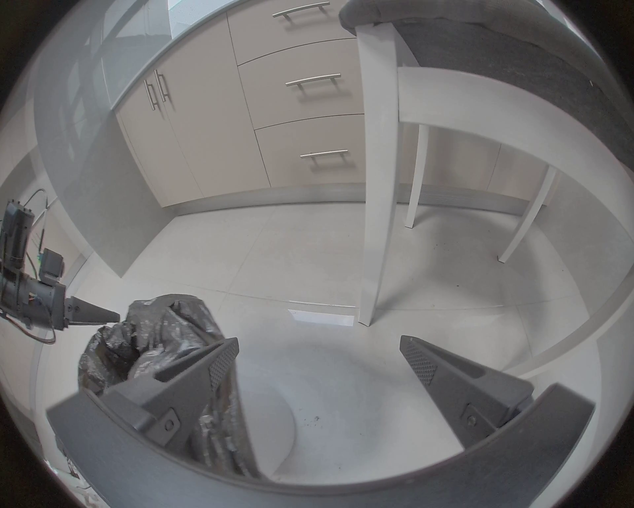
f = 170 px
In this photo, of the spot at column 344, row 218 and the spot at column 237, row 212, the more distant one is the spot at column 237, row 212.
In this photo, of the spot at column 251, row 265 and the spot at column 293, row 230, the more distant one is the spot at column 293, row 230.
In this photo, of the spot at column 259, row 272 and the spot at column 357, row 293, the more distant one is the spot at column 259, row 272.
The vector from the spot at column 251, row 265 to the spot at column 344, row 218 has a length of 35.9 centimetres.
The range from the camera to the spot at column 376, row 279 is 22.0 centimetres.
